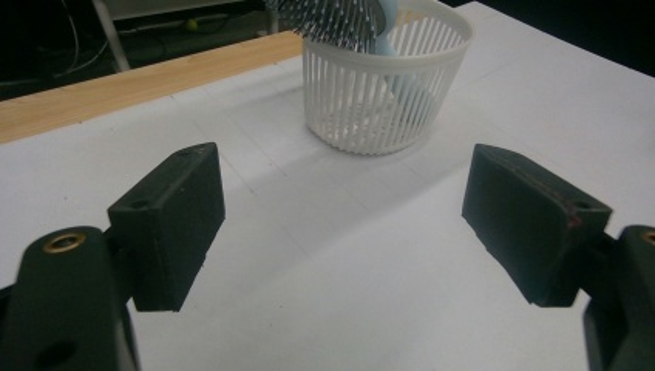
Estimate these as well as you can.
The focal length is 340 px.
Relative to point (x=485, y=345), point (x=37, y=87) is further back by 118.3 cm.
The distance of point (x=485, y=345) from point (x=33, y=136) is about 36.6 cm.
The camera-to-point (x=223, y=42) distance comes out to 179.0 cm.
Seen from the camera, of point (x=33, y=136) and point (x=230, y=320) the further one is point (x=33, y=136).
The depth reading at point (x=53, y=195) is 23.4 cm.
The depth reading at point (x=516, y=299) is 21.3 cm.
